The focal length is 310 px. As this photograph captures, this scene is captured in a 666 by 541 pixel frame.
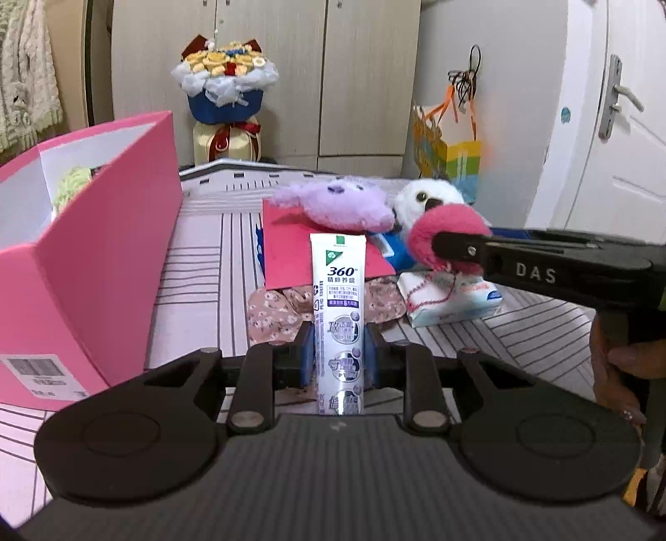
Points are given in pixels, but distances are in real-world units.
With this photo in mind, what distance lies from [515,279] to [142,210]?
0.231 meters

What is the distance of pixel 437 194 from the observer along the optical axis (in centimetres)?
26.5

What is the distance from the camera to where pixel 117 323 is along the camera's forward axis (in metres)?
0.130

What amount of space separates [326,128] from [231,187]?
0.715 meters

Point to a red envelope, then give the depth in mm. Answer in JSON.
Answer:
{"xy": [291, 250], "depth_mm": 240}

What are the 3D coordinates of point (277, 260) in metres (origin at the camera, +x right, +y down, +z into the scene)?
(-0.043, 0.003, 0.228)

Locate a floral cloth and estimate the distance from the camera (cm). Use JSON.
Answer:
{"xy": [279, 312], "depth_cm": 18.3}

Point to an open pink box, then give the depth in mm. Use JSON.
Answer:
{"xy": [104, 250], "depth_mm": 124}

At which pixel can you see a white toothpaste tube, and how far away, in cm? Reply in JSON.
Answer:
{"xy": [338, 291], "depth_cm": 14.9}

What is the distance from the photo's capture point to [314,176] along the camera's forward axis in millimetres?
472

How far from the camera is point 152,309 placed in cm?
19.3

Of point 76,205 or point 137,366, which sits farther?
point 137,366

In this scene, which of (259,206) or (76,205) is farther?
(259,206)

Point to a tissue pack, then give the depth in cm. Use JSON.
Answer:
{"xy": [450, 300], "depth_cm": 21.6}

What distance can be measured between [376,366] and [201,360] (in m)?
0.059

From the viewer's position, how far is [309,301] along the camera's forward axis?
18.8 centimetres

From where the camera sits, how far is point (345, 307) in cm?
14.8

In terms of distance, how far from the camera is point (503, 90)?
23.81 inches

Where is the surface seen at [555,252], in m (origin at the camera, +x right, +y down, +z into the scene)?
(0.098, -0.002, 0.114)

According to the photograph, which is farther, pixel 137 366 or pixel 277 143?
pixel 277 143

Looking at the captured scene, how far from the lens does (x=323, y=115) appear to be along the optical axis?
98.1 cm

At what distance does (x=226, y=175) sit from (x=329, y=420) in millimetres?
439

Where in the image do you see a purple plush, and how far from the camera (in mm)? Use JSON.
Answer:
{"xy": [337, 204], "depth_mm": 245}
